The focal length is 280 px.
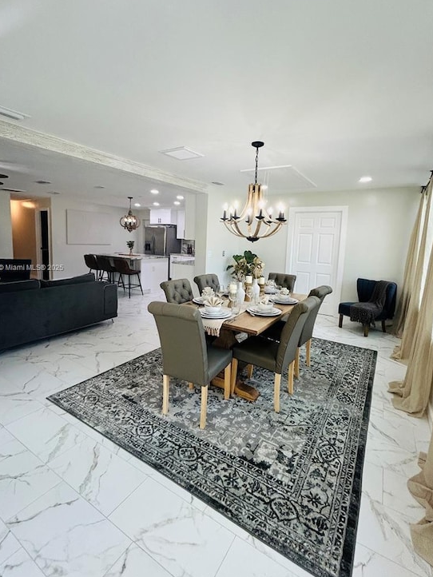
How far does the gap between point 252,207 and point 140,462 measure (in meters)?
2.46

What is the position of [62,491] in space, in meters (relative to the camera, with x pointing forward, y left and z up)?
(1.80, 0.93, -1.22)

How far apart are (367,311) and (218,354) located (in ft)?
10.0

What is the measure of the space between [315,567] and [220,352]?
1.45 metres

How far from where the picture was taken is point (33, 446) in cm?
212

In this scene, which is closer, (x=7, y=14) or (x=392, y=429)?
(x=7, y=14)

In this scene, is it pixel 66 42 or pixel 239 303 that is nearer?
pixel 66 42

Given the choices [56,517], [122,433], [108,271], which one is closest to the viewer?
[56,517]

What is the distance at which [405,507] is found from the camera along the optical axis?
70.1 inches

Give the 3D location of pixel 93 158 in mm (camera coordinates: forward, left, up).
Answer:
(3278, 1497, 1587)

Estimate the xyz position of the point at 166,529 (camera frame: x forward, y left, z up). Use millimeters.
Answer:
(1604, 268, -1279)

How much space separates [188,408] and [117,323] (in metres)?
2.79

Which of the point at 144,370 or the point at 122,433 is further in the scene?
the point at 144,370

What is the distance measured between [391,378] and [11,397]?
395 centimetres

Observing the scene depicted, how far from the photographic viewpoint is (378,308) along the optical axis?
459 centimetres

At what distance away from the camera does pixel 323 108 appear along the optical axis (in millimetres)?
2003

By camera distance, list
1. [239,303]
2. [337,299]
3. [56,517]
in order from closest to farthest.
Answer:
[56,517] → [239,303] → [337,299]

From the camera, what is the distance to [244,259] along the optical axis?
5831mm

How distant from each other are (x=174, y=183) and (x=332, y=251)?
133 inches

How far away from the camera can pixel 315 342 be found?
14.1 ft

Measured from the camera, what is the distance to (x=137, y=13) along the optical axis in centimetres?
117

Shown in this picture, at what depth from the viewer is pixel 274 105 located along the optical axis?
1992 millimetres

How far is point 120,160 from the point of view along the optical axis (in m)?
3.56
